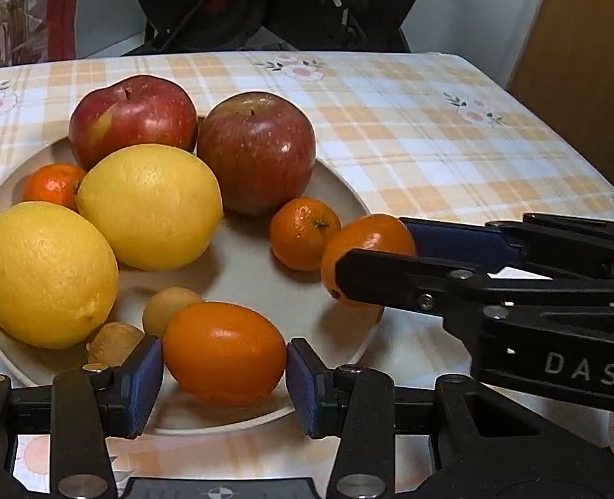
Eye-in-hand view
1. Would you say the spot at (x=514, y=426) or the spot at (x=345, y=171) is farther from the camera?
spot at (x=345, y=171)
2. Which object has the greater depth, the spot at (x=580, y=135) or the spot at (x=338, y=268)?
spot at (x=580, y=135)
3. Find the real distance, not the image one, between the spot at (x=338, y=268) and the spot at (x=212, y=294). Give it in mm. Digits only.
71
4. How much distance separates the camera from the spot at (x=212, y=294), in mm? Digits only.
218
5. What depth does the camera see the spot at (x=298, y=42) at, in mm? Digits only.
1199
